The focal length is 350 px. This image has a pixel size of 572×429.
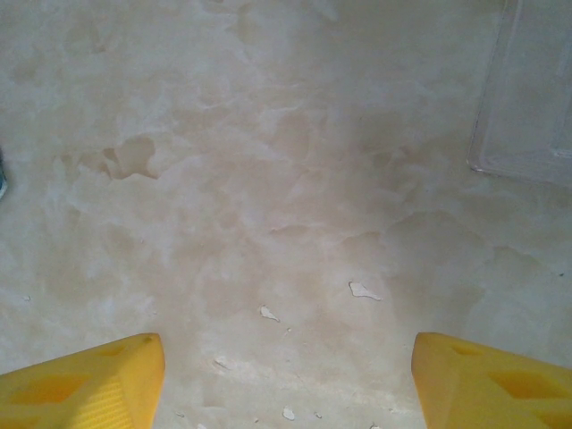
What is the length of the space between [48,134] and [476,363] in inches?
11.00

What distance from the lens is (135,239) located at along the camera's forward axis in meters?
0.219

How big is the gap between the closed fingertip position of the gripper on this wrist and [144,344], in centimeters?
3.6

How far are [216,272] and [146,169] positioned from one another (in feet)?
0.258

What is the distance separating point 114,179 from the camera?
22.4cm

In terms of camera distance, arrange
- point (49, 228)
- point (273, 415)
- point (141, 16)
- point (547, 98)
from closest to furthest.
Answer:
1. point (547, 98)
2. point (273, 415)
3. point (141, 16)
4. point (49, 228)

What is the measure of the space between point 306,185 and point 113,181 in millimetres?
128

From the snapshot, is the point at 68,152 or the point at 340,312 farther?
the point at 68,152

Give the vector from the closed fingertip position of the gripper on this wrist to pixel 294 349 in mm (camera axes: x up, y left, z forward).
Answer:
(-35, -4, 95)

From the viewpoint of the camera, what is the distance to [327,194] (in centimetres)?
18.4

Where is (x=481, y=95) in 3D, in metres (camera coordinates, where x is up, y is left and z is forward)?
(0.058, -0.092, 0.164)

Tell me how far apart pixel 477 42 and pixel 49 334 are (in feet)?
1.019

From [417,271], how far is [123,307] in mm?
177

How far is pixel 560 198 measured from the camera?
0.154 m

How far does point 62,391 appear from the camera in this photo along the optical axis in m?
0.072

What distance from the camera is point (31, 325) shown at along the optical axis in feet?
0.802

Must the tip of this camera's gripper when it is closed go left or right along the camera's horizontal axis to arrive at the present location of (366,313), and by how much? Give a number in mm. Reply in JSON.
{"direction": "right", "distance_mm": 40}

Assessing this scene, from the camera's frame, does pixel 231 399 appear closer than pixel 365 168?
No

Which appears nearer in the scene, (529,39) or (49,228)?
(529,39)

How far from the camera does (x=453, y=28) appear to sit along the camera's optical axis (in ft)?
0.549

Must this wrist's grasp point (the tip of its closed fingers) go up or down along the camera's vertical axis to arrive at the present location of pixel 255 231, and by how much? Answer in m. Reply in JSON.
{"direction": "up", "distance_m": 0.028}

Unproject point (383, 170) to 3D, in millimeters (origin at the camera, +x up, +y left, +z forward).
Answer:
(24, -49, 176)

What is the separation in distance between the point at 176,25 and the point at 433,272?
0.204 m

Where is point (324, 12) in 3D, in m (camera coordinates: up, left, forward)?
(0.109, -0.021, 0.186)

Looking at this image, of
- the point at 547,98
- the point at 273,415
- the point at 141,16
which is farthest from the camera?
the point at 141,16

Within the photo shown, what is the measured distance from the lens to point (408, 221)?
0.565ft

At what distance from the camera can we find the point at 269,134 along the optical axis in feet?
0.637
